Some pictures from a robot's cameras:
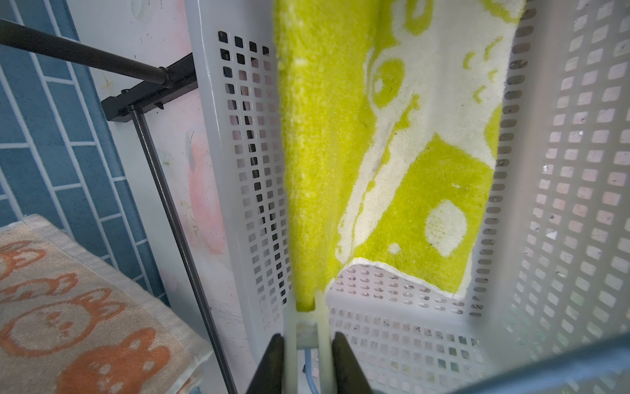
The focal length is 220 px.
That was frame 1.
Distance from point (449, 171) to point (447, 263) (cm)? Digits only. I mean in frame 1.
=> 8.0
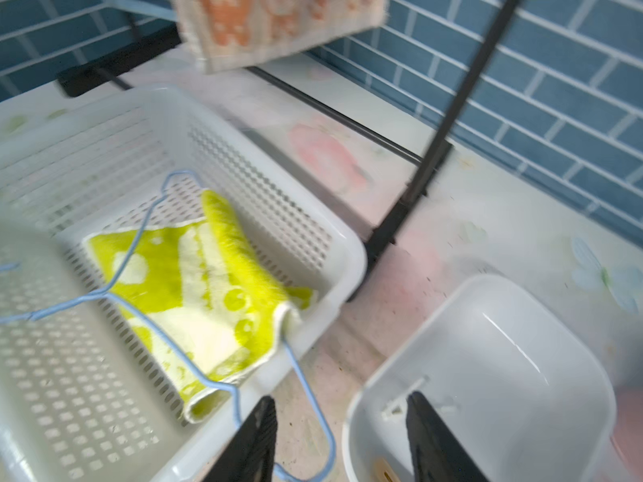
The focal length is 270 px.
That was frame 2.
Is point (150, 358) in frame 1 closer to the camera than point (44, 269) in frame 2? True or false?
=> true
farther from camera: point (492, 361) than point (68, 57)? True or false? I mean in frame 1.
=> true
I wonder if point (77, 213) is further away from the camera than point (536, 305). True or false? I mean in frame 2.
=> true
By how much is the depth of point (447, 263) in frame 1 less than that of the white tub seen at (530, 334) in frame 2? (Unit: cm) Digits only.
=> 7.9
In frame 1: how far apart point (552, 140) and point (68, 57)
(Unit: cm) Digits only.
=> 38.3
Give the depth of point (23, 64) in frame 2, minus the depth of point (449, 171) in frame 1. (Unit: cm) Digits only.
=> 33.9
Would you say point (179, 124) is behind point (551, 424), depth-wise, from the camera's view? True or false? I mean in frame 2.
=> true
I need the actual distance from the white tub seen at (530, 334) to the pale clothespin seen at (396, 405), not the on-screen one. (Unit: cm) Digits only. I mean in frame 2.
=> 16.6
